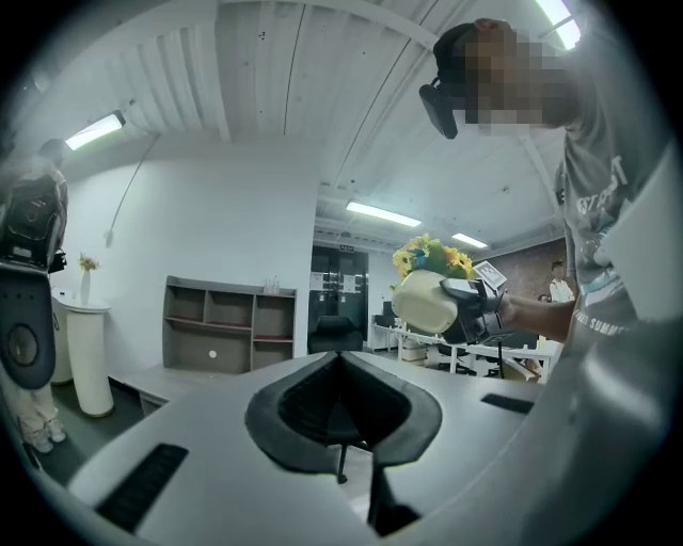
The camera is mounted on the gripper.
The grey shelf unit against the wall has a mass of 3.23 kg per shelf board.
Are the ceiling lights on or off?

The ceiling lights are on.

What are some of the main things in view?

People, yellow flowers, pale container, shelf unit, desks, chairs, ceiling lights

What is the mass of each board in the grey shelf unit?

3.23 kg

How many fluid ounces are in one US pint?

16 fluid ounces

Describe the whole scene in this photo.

This is a wide fisheye view of an office-like room with white walls, a ribbed white ceiling and bright strip lights. A person in a grey T-shirt and a dark cap stands at the right, near a pale container with yellow flowers that is held up by a gripper or hand. A grey shelf unit stands against the wall, and desks and other people can be seen further back.

What's the depth to the vase at 425,302, in centimetres? Just the number.

29.5

